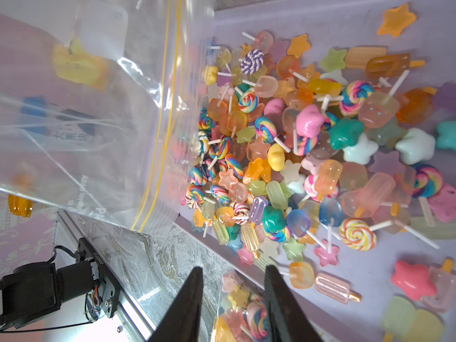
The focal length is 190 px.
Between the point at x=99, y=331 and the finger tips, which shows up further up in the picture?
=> The finger tips
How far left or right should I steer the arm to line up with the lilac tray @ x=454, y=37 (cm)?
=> right: 15.4
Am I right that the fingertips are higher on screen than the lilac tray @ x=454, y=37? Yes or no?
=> No
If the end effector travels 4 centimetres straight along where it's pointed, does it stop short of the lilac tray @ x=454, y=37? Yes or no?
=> Yes
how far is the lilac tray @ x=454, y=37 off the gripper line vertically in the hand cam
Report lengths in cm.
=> up: 10.4
